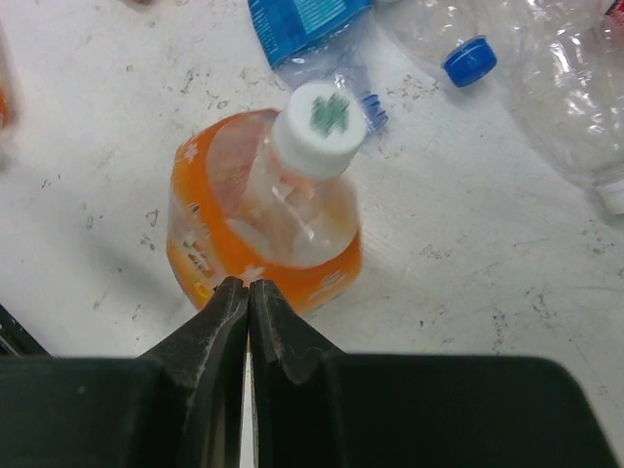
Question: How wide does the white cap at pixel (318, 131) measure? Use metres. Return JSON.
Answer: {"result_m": 0.027}

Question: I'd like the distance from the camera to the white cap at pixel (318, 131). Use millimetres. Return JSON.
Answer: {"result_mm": 137}

